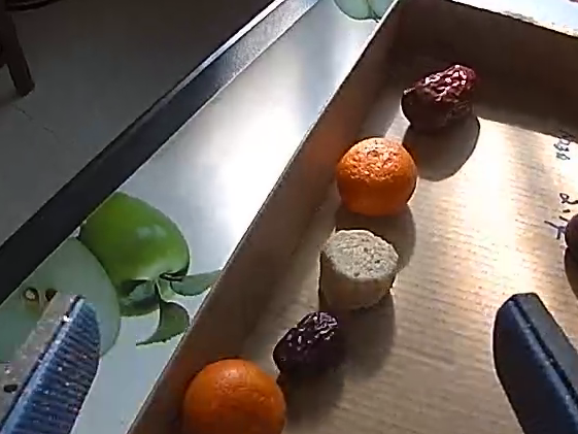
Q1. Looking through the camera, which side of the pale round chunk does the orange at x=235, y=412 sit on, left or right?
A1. Left

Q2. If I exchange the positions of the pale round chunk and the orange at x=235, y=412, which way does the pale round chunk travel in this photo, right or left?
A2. Left

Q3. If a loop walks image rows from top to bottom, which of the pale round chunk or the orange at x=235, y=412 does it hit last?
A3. The orange

